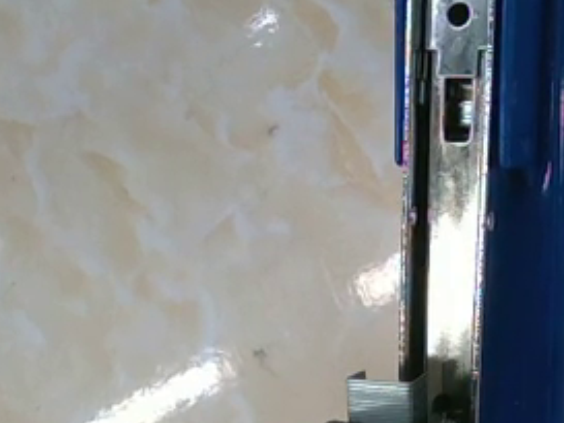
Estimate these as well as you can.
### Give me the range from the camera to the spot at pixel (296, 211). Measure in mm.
Maybe 189 millimeters.

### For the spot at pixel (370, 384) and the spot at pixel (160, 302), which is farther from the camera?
My answer is the spot at pixel (160, 302).

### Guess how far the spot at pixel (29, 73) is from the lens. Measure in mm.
Somewhere near 229 millimeters.

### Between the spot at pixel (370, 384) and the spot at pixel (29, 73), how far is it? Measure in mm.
About 137 millimeters, straight-line.

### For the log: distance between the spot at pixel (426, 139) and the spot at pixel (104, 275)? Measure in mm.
About 113 millimeters, straight-line.

